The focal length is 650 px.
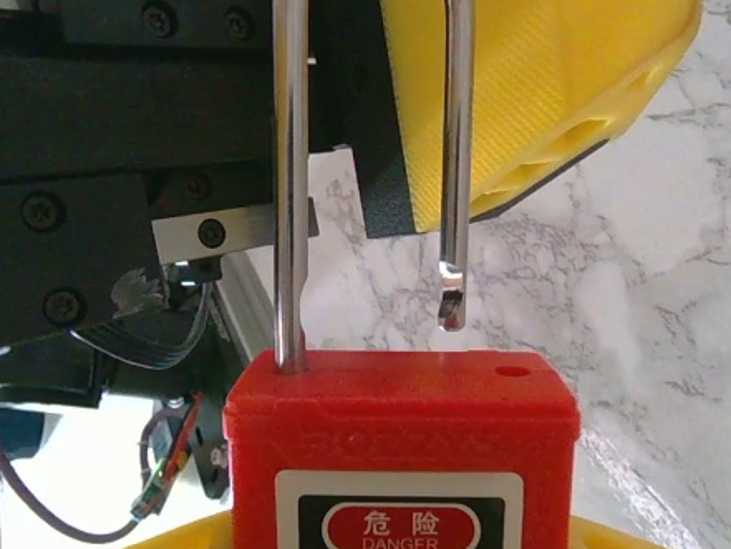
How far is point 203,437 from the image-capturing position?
0.420 meters

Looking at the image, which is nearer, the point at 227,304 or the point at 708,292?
the point at 708,292

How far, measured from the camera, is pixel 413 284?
298 mm

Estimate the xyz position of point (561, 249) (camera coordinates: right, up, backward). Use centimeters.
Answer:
(7.2, 0.9, -23.6)

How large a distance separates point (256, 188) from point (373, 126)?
0.085 ft

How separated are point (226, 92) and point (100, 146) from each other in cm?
2.5

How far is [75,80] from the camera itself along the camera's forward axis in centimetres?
10.3

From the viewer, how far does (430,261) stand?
29.2cm

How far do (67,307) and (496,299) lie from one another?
185 mm

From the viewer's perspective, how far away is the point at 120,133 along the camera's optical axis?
0.106 m

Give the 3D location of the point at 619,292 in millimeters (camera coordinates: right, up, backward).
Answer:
(85, -6, -215)

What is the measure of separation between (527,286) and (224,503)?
25.3cm

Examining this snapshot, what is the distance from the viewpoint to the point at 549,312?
0.235 metres

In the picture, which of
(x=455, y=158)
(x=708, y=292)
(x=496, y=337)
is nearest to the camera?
(x=455, y=158)

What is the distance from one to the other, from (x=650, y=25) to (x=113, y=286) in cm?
9.0

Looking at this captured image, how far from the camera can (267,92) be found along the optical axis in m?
0.124

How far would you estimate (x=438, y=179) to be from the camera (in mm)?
123

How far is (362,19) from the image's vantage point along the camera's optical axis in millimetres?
125

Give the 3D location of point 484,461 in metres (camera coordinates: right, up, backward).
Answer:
(0.013, -0.020, -0.068)

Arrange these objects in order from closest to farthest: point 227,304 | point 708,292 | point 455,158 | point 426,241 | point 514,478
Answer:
point 514,478
point 455,158
point 708,292
point 426,241
point 227,304

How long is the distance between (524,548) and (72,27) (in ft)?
0.320

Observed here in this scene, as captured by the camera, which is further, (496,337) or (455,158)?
(496,337)

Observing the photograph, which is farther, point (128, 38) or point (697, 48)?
point (697, 48)
